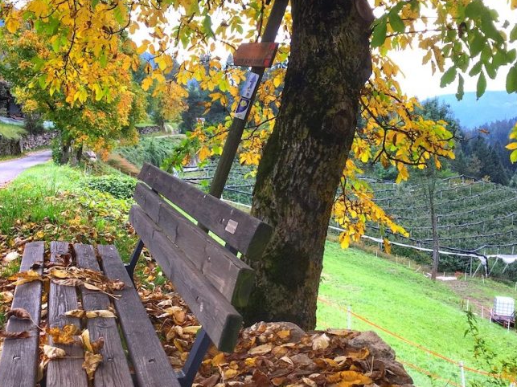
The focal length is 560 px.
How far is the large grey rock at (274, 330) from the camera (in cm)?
328.1
